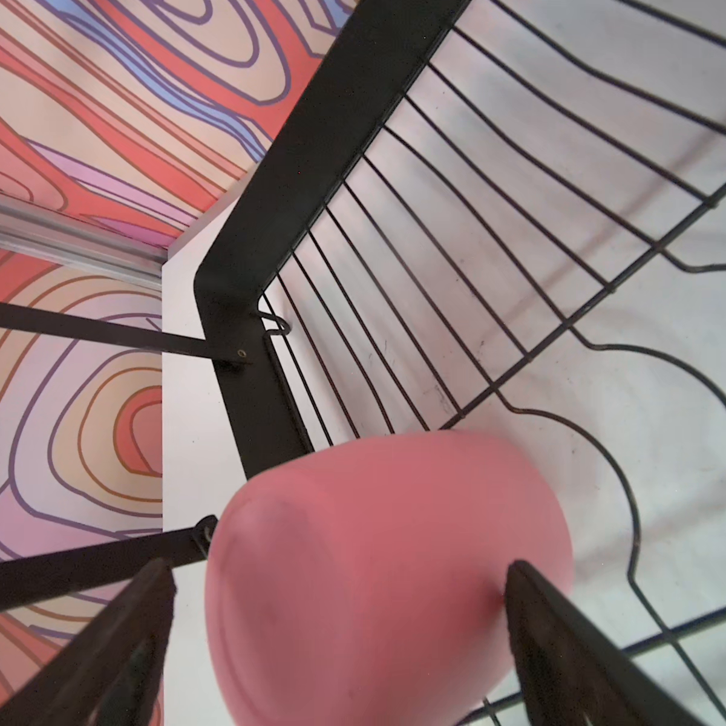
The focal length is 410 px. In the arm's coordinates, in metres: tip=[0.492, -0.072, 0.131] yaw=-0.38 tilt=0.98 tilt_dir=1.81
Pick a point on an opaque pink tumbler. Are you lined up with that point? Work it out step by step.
Opaque pink tumbler: pixel (380, 552)
Spot straight below the gripper: (334, 592)
Error right in the picture ≈ 0.014 m
Error up in the picture ≈ 0.010 m
Picture right, in the arm's axes = (cos(yaw), sin(yaw)) = (cos(-0.38), sin(-0.38)) = (0.929, -0.371)
Picture up, in the arm's axes = (-sin(yaw), cos(yaw)) = (0.371, 0.929)
Move = error right * picture right + error up * picture up = 0.014 * (0.929, -0.371) + 0.010 * (0.371, 0.929) = (0.017, 0.004) m
Goal = tip + move = (0.492, -0.072) + (0.017, 0.004) = (0.509, -0.068) m
Length of the move = sqrt(0.017^2 + 0.004^2) = 0.017 m
Lined up (within 0.02 m)? 0.017 < 0.02, so yes
